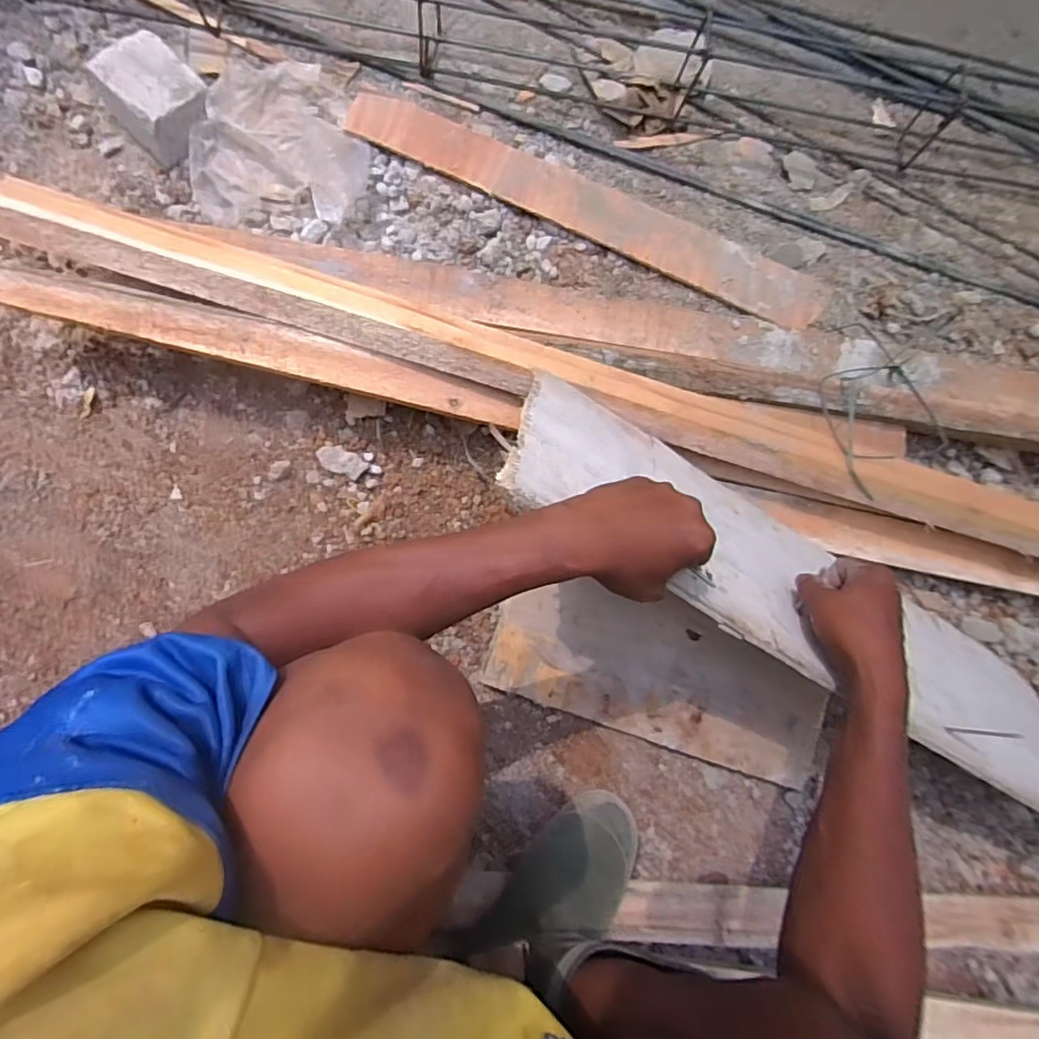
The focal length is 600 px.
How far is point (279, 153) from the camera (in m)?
0.74
